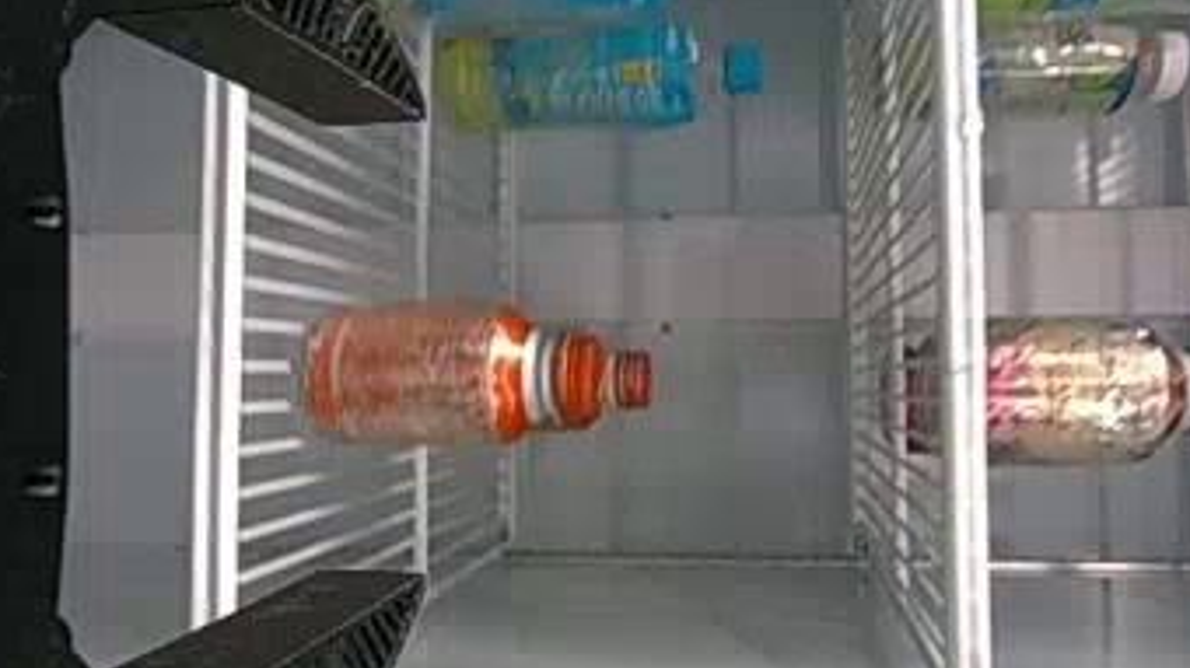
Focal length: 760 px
Would a person facing the camera see the cap at column 740, row 57 to the right of the orange bottle at column 428, row 372?

no

If the picture were mirrored horizontally, on which side of the orange bottle at column 428, row 372 would the cap at column 740, row 57 show up, right or left?

left

